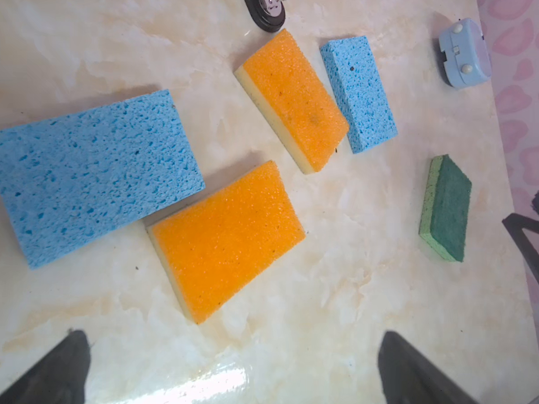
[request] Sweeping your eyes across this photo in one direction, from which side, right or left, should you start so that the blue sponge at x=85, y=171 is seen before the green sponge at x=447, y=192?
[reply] Left
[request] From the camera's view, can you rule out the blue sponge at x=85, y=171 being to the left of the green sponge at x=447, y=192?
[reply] No
